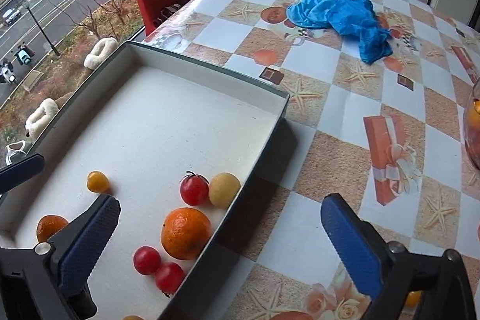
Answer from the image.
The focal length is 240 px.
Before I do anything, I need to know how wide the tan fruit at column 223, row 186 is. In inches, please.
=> 0.9 inches
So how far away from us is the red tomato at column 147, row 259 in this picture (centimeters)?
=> 15.3 centimeters
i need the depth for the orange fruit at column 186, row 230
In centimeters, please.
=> 14.6 centimeters
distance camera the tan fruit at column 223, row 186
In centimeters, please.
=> 17.6 centimeters
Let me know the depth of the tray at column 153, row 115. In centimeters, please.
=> 24.4 centimeters
